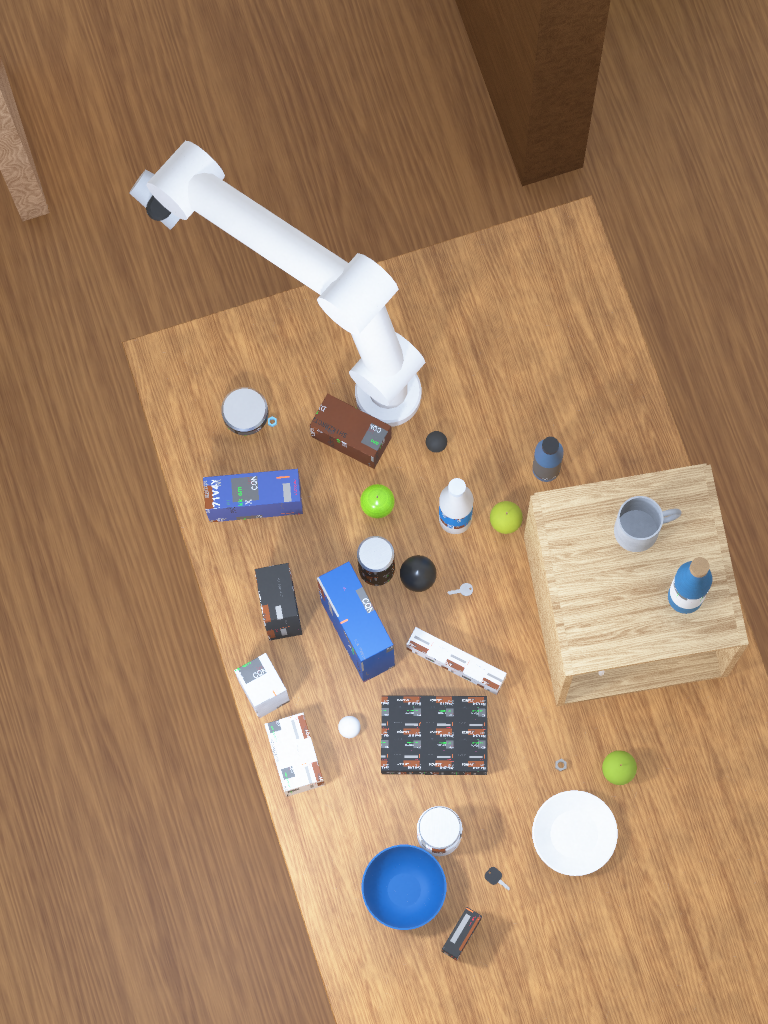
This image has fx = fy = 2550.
(1) Determine whether the box near x=278, y=601 is located at a distance greater than 5.8 meters from the camera.
A) No
B) Yes
Solution: A
(2) distance from the bottle near x=455, y=507 to the ball near x=418, y=573?
A) 0.15 meters
B) 0.38 meters
C) 0.24 meters
D) 0.60 meters
Solution: A
(3) Would you say pixel x=280, y=735 lies more than 1.8 meters from where the camera is?
A) No
B) Yes
Solution: B
(4) Between pixel x=233, y=234 and pixel x=278, y=609, how far is it?
A) 0.65 meters
B) 1.26 meters
C) 0.34 meters
Solution: A
